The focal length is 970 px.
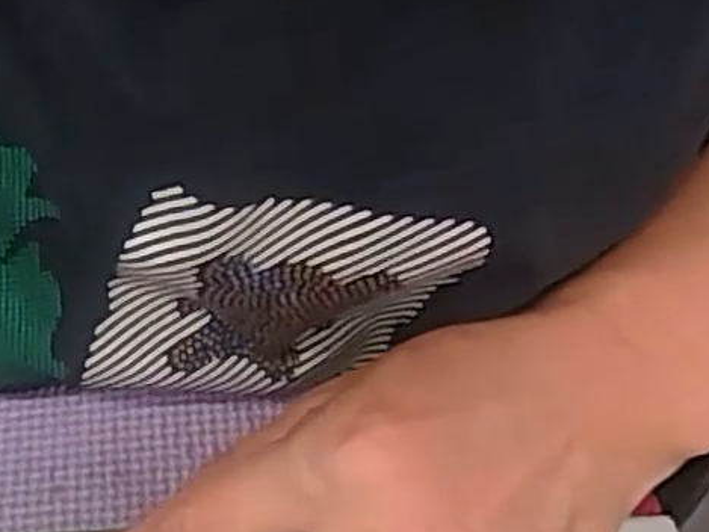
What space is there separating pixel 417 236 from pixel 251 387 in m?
0.083

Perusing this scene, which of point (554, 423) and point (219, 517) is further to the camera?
point (554, 423)

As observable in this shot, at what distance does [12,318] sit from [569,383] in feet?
0.451

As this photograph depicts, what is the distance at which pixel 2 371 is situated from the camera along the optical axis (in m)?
0.254

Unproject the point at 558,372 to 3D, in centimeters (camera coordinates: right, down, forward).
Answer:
(4.5, 2.5, 23.5)

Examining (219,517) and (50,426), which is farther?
(50,426)

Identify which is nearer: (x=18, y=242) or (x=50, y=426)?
(x=18, y=242)

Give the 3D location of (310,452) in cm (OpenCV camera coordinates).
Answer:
(-0.9, 3.8, 19.7)

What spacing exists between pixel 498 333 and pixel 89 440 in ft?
0.394

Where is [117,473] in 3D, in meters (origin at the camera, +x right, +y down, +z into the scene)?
(-0.067, 0.059, 0.267)

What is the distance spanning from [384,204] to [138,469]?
11.5 cm

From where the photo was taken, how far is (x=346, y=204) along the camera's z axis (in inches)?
8.13

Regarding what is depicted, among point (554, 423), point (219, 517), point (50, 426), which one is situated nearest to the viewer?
point (219, 517)

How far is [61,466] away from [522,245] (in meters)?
0.143

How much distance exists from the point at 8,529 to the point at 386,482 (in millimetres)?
122

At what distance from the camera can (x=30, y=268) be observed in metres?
0.238

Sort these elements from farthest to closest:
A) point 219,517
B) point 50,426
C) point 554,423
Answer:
point 50,426 > point 554,423 > point 219,517

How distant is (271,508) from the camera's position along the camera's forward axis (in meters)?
0.197

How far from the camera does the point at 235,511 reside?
0.651ft

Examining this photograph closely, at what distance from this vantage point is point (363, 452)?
0.196 m

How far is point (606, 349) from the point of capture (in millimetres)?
242

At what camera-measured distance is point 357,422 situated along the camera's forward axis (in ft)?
0.658

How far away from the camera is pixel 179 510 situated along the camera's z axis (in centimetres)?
20.1
